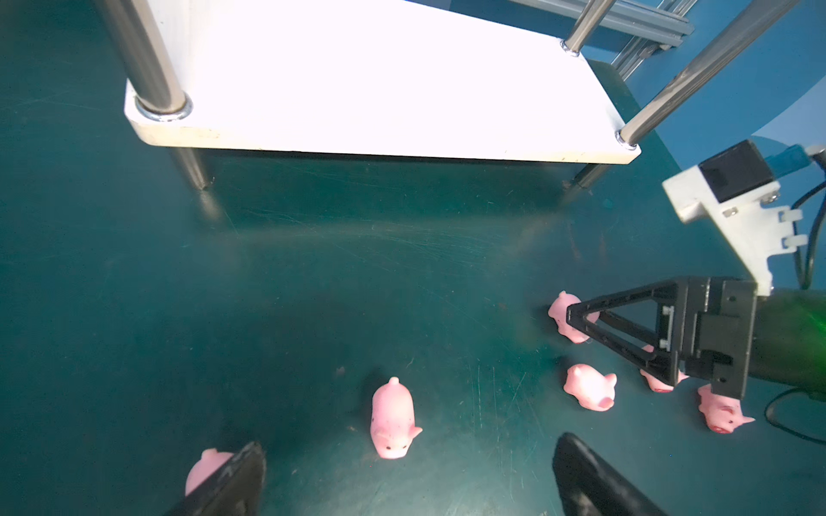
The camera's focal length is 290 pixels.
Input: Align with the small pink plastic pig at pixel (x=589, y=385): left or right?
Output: right
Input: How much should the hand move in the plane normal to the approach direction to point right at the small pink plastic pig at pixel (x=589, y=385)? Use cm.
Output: right 16.4, down 10.3
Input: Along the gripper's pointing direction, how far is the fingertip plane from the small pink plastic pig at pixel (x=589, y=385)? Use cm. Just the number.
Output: 12.9
